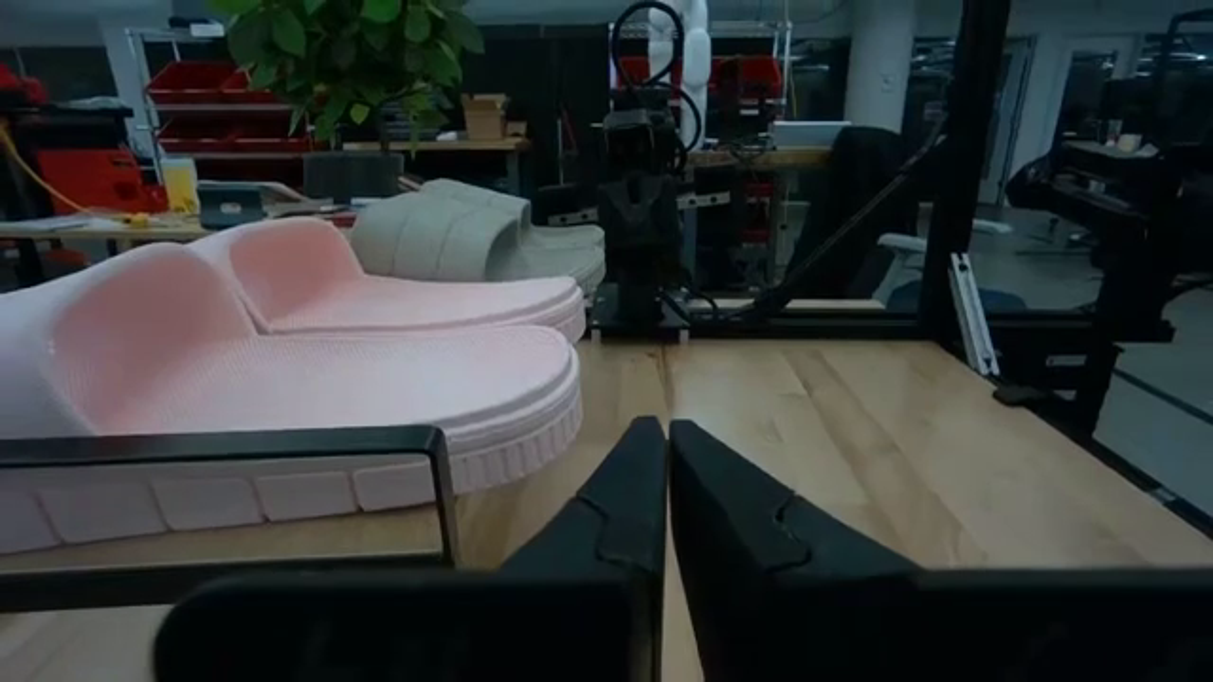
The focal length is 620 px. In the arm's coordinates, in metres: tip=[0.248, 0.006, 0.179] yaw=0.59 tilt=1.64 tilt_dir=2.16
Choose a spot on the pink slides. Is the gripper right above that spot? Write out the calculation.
Pink slides: at (285, 360)
Spot straight below the gripper: below the image
Gap right in the image ≈ -0.125 m
Gap up in the image ≈ 0.105 m
Image right, in the arm's axes = (cos(yaw), sin(yaw)) = (cos(0.59), sin(0.59)) = (0.831, 0.556)
Image up, in the arm's axes = (-sin(yaw), cos(yaw)) = (-0.556, 0.831)
Move = gap right * image right + gap up * image up = -0.125 * (0.831, 0.556) + 0.105 * (-0.556, 0.831) = (-0.162, 0.018) m
New position = tip + move = (0.248, 0.006) + (-0.162, 0.018) = (0.086, 0.024) m
Distance to move = sqrt((-0.162)^2 + 0.018^2) = 0.163 m
Lined up (within 0.02 m)? 0.163 >= 0.02, so no
